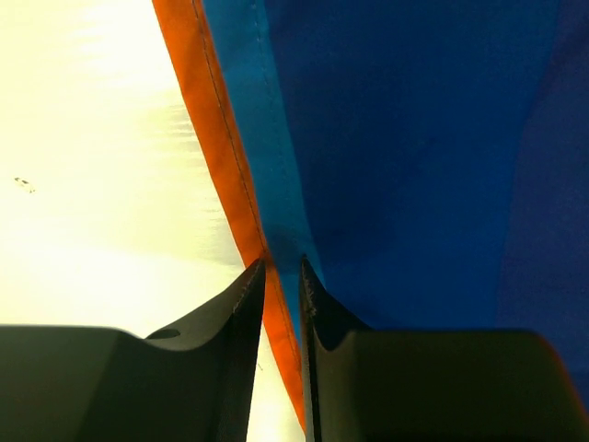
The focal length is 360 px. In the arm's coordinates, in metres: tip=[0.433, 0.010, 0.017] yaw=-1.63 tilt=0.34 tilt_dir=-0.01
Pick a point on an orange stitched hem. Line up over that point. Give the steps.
Orange stitched hem: pixel (180, 17)
Going straight down, the gripper lands at: (281, 263)
Error right in the picture: about -0.027 m
Error up in the picture: about 0.090 m
Picture right, in the arm's axes = (cos(yaw), sin(yaw)) = (cos(-1.63), sin(-1.63)) = (-0.059, -0.998)
Picture up, in the arm's axes = (-sin(yaw), cos(yaw)) = (0.998, -0.059)
Move = error right * picture right + error up * picture up = -0.027 * (-0.059, -0.998) + 0.090 * (0.998, -0.059) = (0.091, 0.022) m
Target = tip + move = (0.433, 0.010) + (0.091, 0.022) = (0.524, 0.032) m
Distance to move = sqrt(0.091^2 + 0.022^2) = 0.094 m
Lined up before the move (within 0.02 m)? 0.094 >= 0.02, so no
